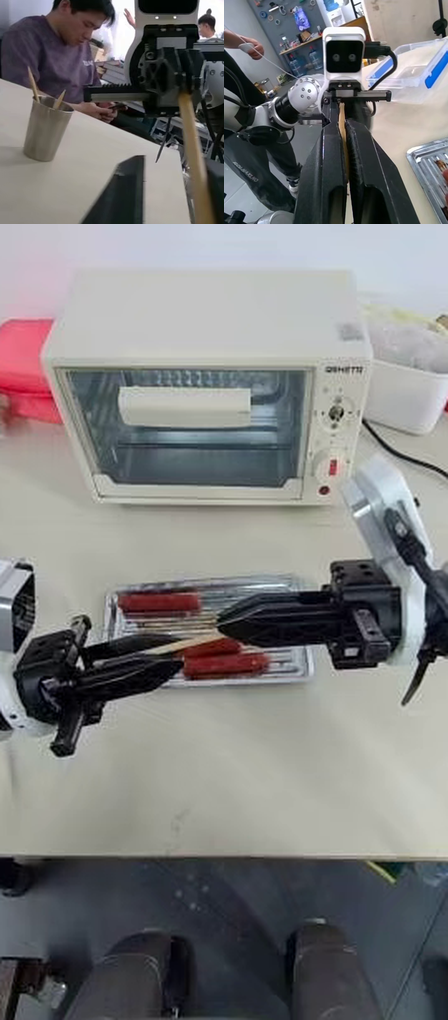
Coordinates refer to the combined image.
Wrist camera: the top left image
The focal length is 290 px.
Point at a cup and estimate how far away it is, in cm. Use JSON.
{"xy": [49, 127], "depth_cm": 41.6}
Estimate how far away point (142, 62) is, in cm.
20.5
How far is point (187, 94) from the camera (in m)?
0.134
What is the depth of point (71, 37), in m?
1.123
